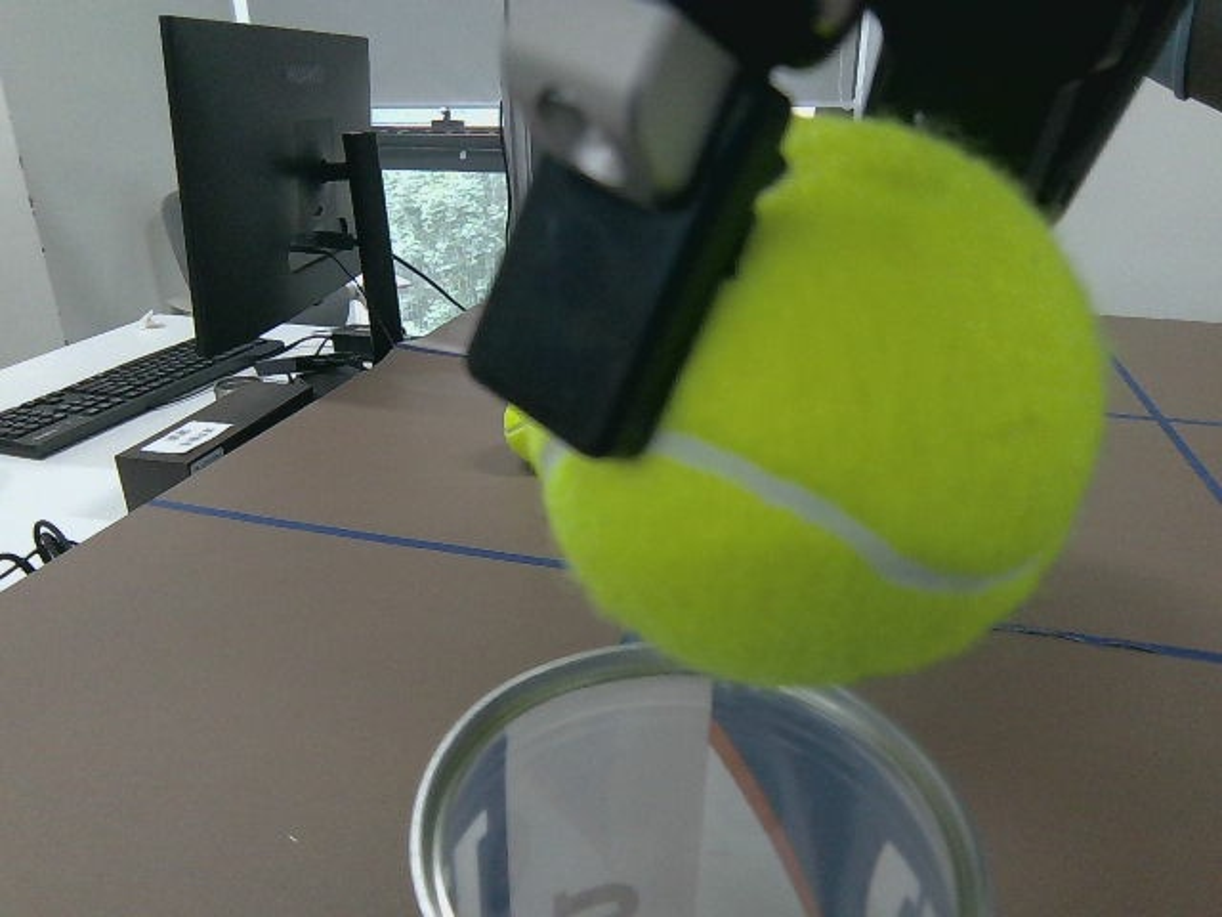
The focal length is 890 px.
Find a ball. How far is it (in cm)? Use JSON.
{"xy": [854, 488], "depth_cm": 10.8}
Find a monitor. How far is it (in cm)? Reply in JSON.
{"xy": [281, 195], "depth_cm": 99.7}
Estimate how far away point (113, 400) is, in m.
1.112
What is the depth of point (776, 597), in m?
0.114
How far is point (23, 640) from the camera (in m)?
0.517
